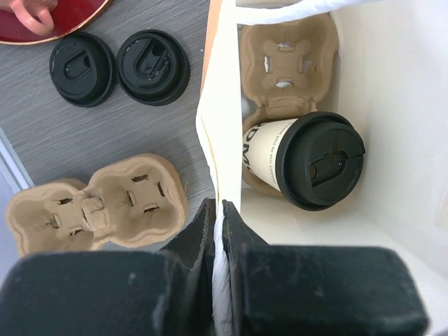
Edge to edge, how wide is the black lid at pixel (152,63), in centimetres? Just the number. 8.4
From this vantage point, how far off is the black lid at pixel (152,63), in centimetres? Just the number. 32.3
